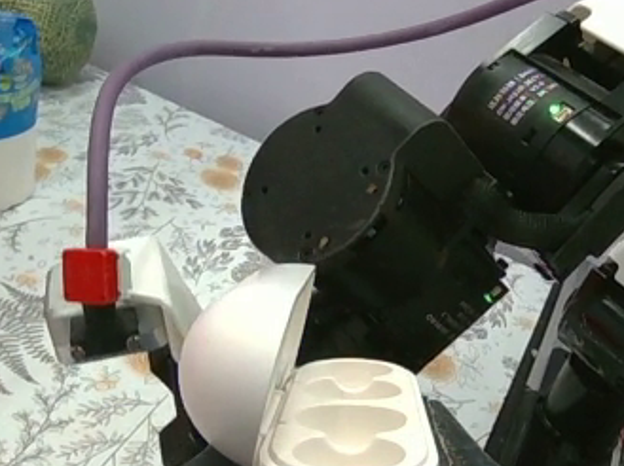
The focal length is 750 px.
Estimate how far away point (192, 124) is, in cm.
83.2
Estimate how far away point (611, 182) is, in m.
0.267
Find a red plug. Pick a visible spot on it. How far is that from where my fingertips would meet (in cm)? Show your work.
Where the fingertips would meet: at (351, 413), depth ≈ 14.9 cm
Red plug: at (95, 273), depth ≈ 25.5 cm
Forward = object depth - fingertip depth = 25.5 - 14.9 = 10.6 cm
Right of the fingertips ≈ -8.9 cm
Down from the fingertips ≈ -3.5 cm
Straight-line distance = √(forward² + right² + down²) = √(10.6² + (-8.9)² + (-3.5)²) = 14.3 cm
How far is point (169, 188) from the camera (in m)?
0.714
